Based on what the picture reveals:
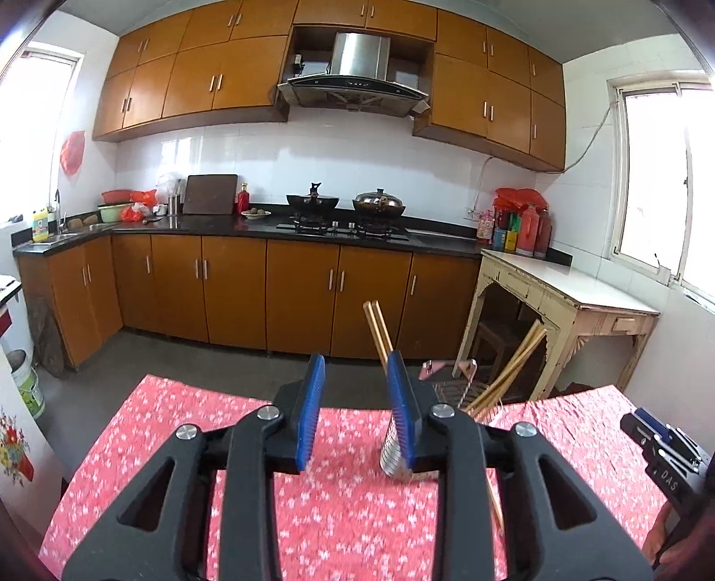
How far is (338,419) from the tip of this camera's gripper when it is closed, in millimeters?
347

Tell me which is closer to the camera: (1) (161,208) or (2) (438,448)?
(2) (438,448)

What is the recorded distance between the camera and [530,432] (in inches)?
2.51

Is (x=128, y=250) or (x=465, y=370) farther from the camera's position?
(x=128, y=250)

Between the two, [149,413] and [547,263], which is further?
[547,263]

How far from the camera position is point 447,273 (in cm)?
143.9

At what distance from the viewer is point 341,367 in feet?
5.172

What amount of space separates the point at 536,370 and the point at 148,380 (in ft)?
6.298

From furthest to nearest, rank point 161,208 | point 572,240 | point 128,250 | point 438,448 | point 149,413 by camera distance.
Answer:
point 161,208
point 572,240
point 128,250
point 149,413
point 438,448

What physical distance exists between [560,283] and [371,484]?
979 mm

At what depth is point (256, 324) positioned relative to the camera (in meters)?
1.477

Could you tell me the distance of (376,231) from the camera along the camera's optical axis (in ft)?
5.100

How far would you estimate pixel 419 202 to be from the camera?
72.48 inches

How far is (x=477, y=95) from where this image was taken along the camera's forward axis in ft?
4.147

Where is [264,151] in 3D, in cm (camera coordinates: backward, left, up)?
(-164.4, 63.1, 95.5)

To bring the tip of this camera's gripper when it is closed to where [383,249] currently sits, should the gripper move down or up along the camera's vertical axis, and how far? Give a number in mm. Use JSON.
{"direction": "up", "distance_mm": 241}

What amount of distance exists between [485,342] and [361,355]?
28.07 inches

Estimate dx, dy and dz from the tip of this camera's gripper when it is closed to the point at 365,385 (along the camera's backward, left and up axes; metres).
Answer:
(-1.302, -0.045, -0.479)

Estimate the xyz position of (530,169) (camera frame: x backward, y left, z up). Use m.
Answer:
(-1.752, -1.404, 0.980)

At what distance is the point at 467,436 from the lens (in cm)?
6.5

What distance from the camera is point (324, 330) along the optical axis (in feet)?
4.982

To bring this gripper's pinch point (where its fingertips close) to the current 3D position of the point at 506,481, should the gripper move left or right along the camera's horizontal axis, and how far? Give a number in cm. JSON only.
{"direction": "right", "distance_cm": 4.3}

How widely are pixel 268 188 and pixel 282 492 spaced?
5.956 ft

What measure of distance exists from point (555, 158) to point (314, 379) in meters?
2.170

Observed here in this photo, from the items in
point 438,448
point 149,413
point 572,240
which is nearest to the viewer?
point 438,448

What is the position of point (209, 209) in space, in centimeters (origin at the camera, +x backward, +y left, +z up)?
(-166.3, 102.1, 56.1)

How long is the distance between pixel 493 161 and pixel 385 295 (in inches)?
54.55
